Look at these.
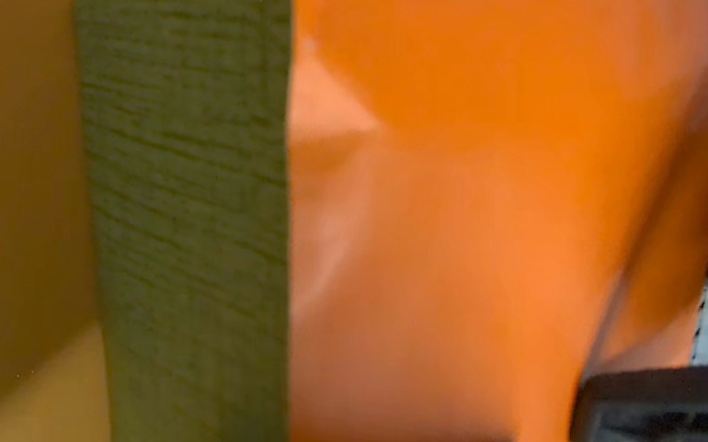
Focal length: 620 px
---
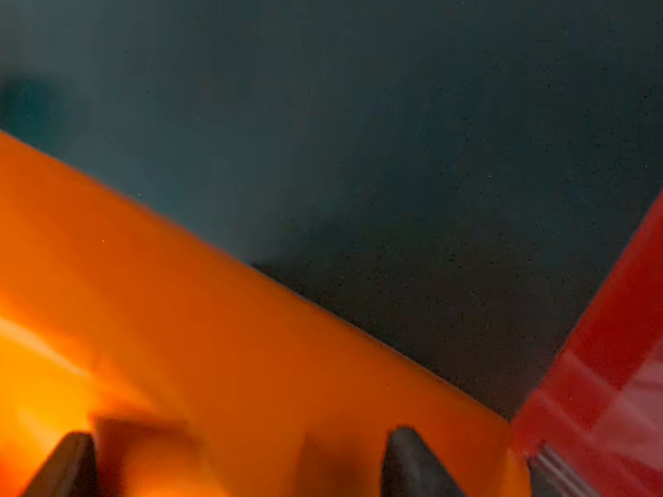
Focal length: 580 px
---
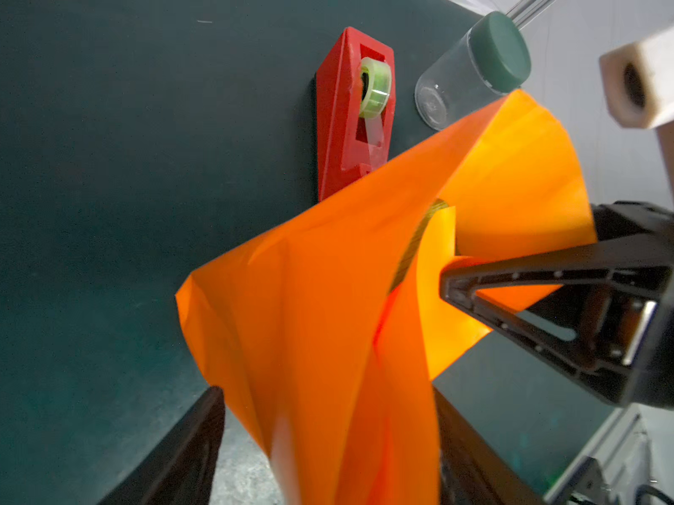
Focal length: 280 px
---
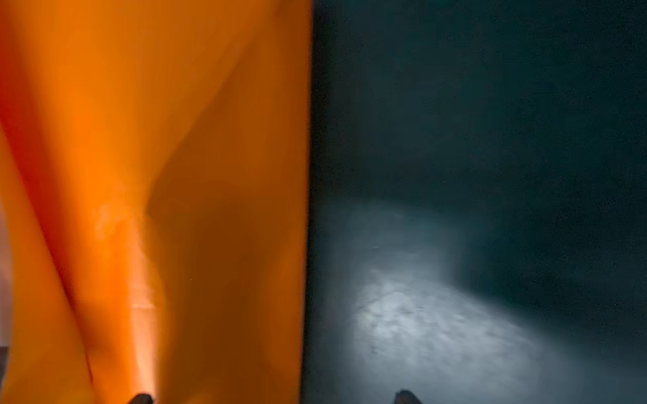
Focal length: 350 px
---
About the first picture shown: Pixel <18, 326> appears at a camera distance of 0.106 metres.
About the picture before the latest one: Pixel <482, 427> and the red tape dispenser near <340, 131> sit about 0.353 metres from each other.
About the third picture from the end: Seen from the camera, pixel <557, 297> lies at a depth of 0.192 metres.
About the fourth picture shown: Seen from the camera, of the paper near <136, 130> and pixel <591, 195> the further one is pixel <591, 195>.
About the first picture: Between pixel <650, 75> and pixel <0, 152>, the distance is 0.104 metres.
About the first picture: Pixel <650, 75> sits 0.099 metres from the camera.
